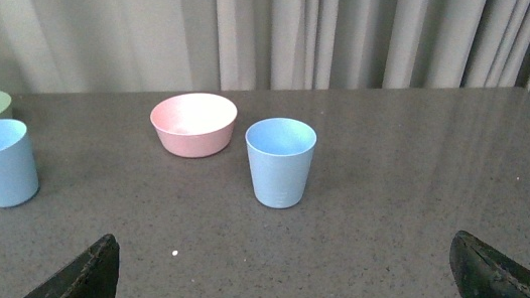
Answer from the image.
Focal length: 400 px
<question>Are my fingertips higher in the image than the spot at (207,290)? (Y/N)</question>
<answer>Y.</answer>
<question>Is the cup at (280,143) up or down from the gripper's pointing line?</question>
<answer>Down.</answer>
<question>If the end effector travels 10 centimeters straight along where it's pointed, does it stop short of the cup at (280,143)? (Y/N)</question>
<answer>Y.</answer>
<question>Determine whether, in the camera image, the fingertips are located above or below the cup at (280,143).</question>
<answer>Below.</answer>
